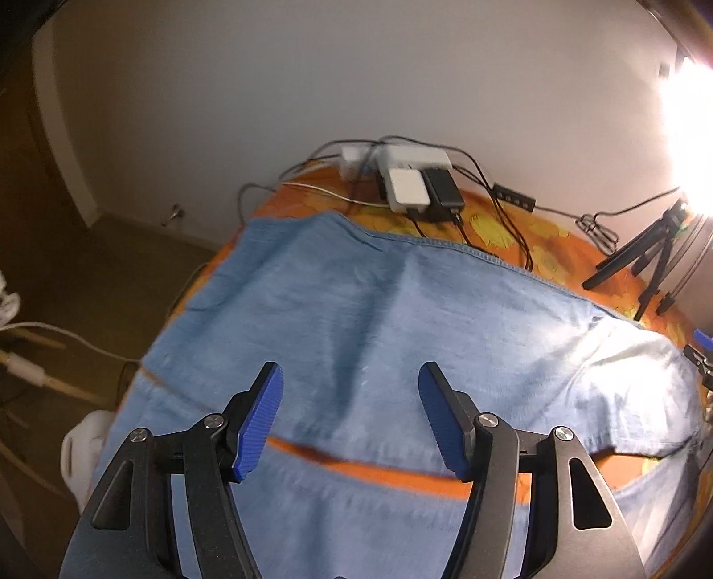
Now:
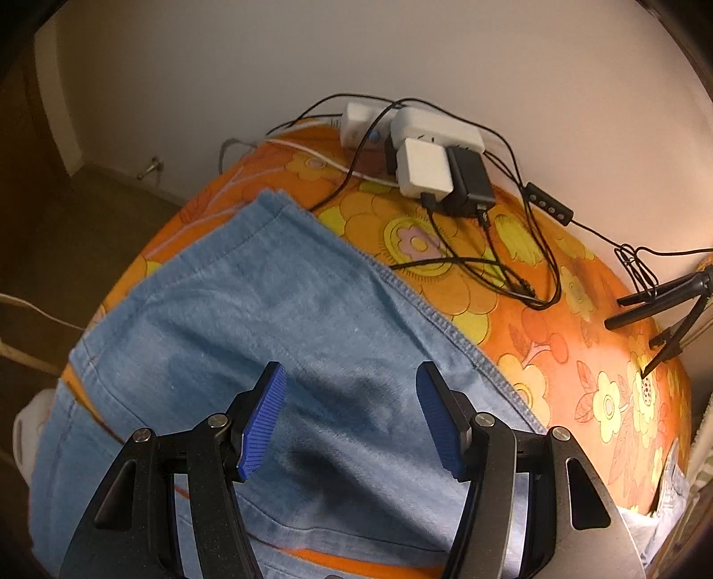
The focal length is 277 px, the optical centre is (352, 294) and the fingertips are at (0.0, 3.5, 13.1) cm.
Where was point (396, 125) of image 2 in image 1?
[381, 160]
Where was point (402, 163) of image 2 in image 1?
[389, 188]
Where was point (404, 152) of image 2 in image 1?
[389, 180]
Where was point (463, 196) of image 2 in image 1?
[438, 205]
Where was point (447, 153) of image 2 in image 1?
[422, 175]
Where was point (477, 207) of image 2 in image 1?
[450, 211]
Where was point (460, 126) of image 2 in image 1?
[430, 151]
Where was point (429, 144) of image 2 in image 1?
[407, 170]
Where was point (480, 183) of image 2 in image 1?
[450, 193]
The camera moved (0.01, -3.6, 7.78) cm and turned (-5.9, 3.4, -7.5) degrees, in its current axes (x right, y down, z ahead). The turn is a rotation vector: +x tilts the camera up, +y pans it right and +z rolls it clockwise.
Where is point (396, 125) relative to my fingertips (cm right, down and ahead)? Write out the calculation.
Match in image 1: (381, 160)
Lens distortion: too large to triangulate
Depth ≈ 22.4 cm
Right of the camera ≈ 4.1 cm
Down from the camera ≈ -15.9 cm
From the fingertips = (right, down, depth) - fingertips = (4.1, -15.9, 22.4) - (0.0, 3.5, 13.1) = (4.1, -19.4, 9.3) cm
Between the fingers? no
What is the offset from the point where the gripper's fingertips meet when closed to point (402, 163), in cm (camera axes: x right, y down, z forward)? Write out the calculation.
Match in image 1: (389, 188)
Lens distortion: too large to triangulate
Depth ≈ 22.5 cm
Right of the camera ≈ 4.4 cm
Down from the camera ≈ -11.7 cm
From the fingertips = (right, down, depth) - fingertips = (4.4, -11.7, 22.5) - (0.0, 3.5, 13.1) = (4.4, -15.2, 9.4) cm
Between the fingers? no
